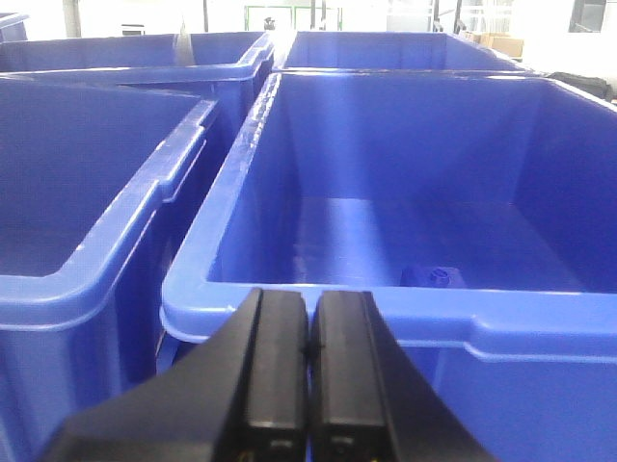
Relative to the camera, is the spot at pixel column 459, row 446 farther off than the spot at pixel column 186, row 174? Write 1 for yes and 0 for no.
0
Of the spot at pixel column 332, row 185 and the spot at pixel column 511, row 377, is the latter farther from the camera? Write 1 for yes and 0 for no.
0
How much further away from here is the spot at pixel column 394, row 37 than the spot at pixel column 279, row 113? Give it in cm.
Around 48.2 cm, I think.
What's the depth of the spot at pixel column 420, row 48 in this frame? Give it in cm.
101.7 cm from the camera.
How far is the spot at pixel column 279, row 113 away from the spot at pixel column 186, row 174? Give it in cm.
Looks like 21.7 cm.
